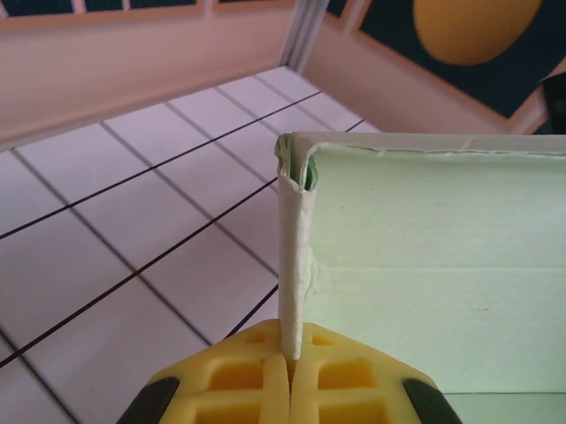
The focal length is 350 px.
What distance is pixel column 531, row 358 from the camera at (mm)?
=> 133 millimetres.
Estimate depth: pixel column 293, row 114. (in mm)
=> 584 millimetres.
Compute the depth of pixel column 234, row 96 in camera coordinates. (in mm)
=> 562 millimetres.
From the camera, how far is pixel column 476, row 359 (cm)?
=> 13.2 centimetres.
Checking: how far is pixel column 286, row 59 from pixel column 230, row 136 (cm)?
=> 33.1 centimetres.
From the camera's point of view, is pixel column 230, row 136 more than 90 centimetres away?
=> Nope.
